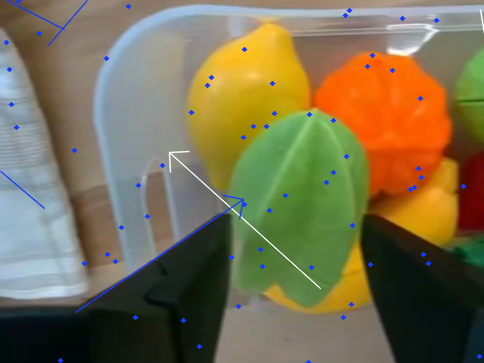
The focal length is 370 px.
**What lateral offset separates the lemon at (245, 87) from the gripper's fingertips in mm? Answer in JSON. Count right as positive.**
{"right_mm": -18}

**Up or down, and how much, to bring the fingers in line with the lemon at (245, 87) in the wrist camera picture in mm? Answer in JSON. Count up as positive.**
{"up_mm": 40}

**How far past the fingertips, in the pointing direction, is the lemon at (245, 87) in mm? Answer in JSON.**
{"estimate_mm": 23}

